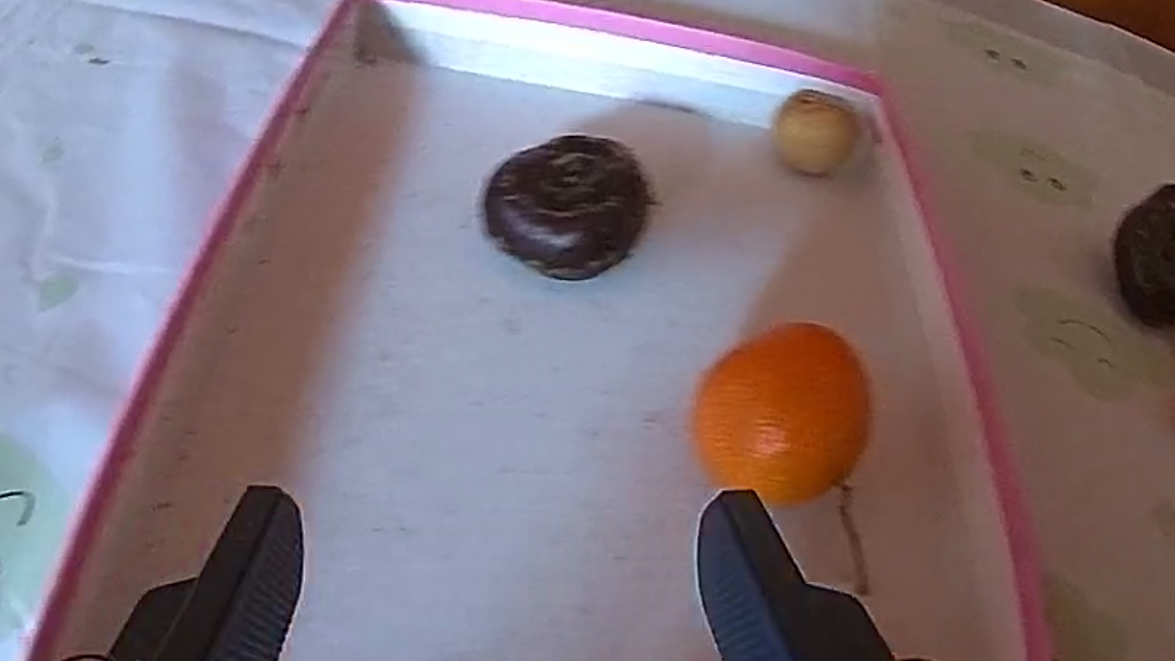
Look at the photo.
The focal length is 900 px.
Which is horizontally closer to the left edge of the image, the dark fruit at (571, 207) or the orange at (781, 413)?
the dark fruit

In which direction, leftward or rightward from the camera, would a sideways sweep of the orange at (781, 413) bring it into contact with the dark fruit at (571, 207)?
leftward

